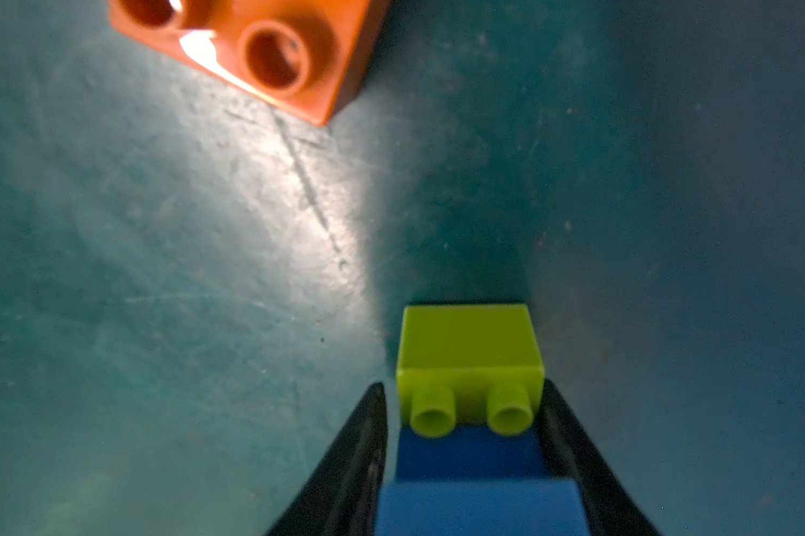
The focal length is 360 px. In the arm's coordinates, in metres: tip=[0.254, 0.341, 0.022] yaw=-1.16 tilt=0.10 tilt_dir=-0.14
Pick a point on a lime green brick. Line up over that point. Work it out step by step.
Lime green brick: at (469, 364)
Where the gripper would land: (465, 386)
Error right in the picture ≈ -0.001 m
Error up in the picture ≈ 0.025 m
Picture right, in the arm's axes = (cos(yaw), sin(yaw)) = (cos(-1.16), sin(-1.16)) = (0.399, -0.917)
Picture up, in the arm's axes = (-sin(yaw), cos(yaw)) = (0.917, 0.399)
Move = error right × picture right + error up × picture up = -0.001 × (0.399, -0.917) + 0.025 × (0.917, 0.399) = (0.023, 0.011) m
Target = tip + move = (0.254, 0.341) + (0.023, 0.011) = (0.277, 0.352) m
Distance to move = √(0.023² + 0.011²) = 0.025 m
Lined up already (within 0.02 m)? 0.025 ≥ 0.02, so no
